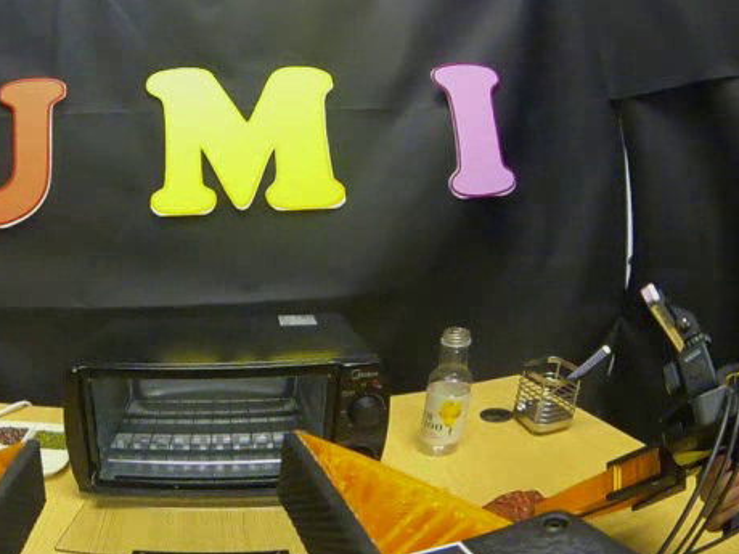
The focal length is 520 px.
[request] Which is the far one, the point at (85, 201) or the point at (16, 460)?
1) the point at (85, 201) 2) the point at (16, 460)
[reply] 1
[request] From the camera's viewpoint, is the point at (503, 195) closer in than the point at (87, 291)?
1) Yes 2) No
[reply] 2
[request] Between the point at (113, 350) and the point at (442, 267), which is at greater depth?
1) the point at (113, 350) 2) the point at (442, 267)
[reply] 2
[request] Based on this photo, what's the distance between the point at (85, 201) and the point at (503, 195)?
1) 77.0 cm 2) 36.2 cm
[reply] 1
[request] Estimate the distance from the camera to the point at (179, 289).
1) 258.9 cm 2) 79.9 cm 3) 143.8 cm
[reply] 2
